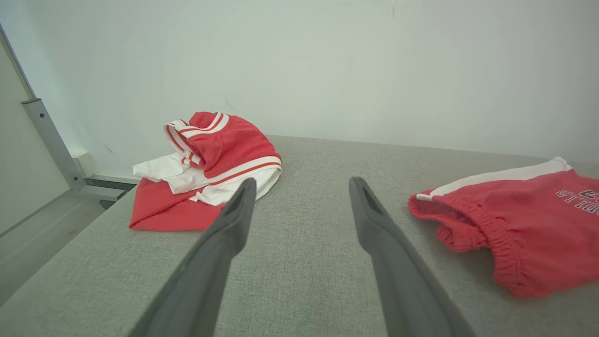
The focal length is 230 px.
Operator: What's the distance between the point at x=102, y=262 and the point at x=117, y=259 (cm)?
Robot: ~1.5 cm.
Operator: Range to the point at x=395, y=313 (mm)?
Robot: ~66 mm.
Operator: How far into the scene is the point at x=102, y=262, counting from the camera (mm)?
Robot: ~227 mm.
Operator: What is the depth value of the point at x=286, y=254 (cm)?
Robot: ~23.0 cm.
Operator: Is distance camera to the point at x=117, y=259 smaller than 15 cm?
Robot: No.
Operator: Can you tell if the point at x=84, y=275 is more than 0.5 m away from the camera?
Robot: No.
